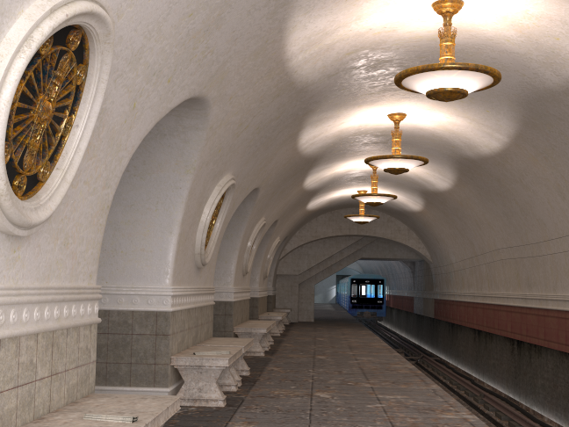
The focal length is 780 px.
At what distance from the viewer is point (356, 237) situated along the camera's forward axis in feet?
90.1

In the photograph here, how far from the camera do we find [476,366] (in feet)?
66.3

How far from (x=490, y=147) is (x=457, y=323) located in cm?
1083

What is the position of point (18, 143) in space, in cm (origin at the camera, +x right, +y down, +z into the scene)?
(-124, -32, 363)

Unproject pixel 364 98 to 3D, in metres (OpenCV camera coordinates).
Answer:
(1.14, -1.62, 11.06)

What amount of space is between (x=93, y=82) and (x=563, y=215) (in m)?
9.52

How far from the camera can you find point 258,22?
628cm

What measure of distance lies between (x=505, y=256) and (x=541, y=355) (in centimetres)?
265

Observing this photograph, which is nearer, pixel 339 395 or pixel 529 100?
pixel 339 395

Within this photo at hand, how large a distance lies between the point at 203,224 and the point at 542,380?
822 centimetres

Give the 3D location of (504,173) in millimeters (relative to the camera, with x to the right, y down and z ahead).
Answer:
(3768, -683, 13336)

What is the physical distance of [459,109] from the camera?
450 inches

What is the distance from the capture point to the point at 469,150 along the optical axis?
1352cm

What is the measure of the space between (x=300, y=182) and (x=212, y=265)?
5732 millimetres

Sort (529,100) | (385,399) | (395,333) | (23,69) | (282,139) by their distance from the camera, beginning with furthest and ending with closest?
(395,333)
(282,139)
(529,100)
(385,399)
(23,69)

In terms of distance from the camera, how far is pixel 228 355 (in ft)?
27.4

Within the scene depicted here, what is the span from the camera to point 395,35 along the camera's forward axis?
27.5ft

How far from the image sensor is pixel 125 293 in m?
8.05

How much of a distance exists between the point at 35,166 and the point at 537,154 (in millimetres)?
8970

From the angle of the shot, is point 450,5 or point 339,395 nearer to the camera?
point 450,5

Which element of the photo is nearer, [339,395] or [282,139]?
[339,395]

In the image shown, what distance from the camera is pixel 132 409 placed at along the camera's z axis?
15.0ft

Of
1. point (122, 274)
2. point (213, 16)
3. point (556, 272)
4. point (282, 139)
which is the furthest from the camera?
point (556, 272)
